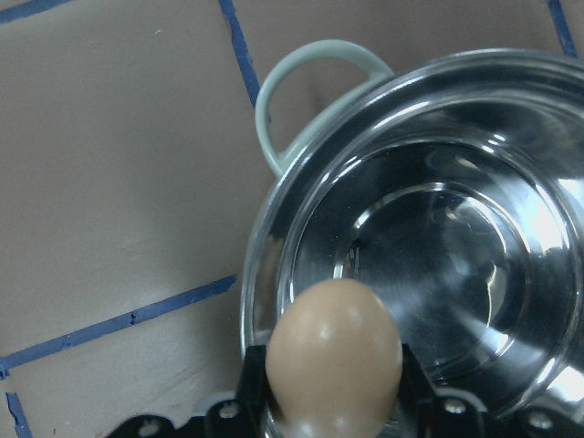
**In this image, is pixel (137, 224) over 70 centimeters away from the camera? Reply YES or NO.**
NO

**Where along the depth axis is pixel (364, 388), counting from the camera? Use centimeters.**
12.4 centimeters

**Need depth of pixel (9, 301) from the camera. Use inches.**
12.1 inches

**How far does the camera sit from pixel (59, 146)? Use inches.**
12.1 inches

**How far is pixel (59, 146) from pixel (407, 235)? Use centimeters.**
25.5 centimeters

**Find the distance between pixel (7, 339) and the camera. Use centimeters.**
30.8 centimeters

